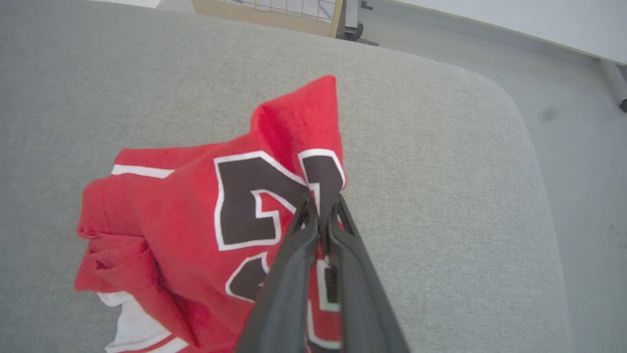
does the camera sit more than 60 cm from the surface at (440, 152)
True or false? false
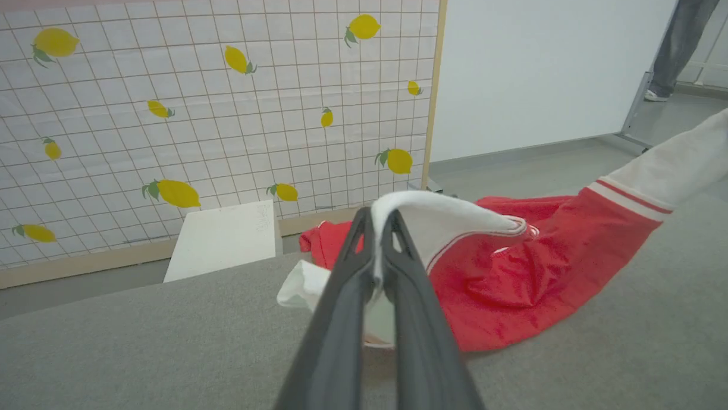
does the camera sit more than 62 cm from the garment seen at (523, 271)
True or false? false
